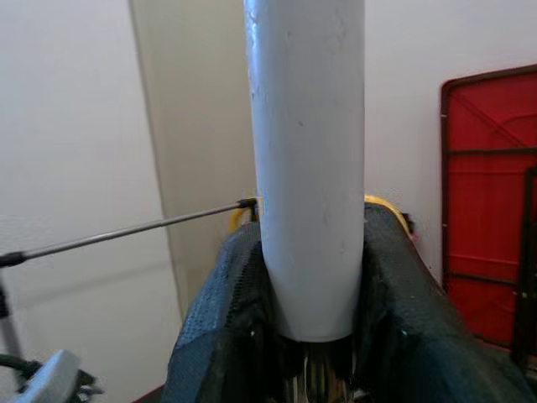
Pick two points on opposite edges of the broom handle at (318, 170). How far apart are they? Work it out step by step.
Actual size ≈ 2.1 cm
Edge pixels: (256, 170), (363, 170)
Size in pixels = 363 − 256 = 107 px
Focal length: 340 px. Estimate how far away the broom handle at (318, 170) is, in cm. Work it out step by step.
Distance from the camera = focal length × actual size / size in pixels = 340 × 2.1 / 107 = 6.7 cm
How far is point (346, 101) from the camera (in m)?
0.061
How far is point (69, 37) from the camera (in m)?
0.864
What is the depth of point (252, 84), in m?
0.066
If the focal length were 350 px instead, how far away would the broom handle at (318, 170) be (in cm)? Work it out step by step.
Distance from the camera = focal length × actual size / size in pixels = 350 × 2.1 / 107 = 6.9 cm
